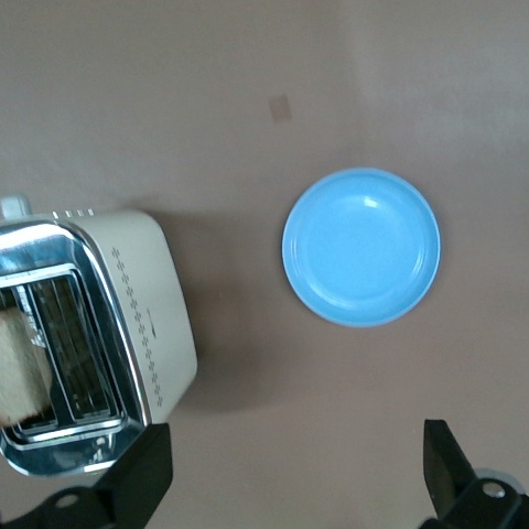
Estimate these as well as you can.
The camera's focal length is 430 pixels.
the blue plate at (362, 241) width: 19.9 cm
dist the slice at (11, 371) to the blue plate at (362, 241): 39.2 cm
farther item, the blue plate at (362, 241) vs the slice at (11, 371): the blue plate
